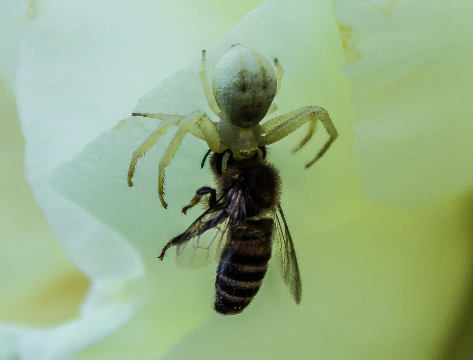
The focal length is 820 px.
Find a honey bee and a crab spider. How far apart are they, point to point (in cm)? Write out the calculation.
Honey bee: at (242, 230), depth ≈ 6.4 cm
Crab spider: at (237, 113), depth ≈ 6.6 cm
Gap in the image plane ≈ 0.9 cm
Depth gap = 6.6 − 6.4 = 0.2 cm
Straight-line distance = √(gap in the image plane² + depth gap²) = √(0.9² + 0.2²) = 0.9 cm
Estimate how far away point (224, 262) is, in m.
0.06
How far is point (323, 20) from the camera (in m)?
0.06
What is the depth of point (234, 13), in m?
0.06
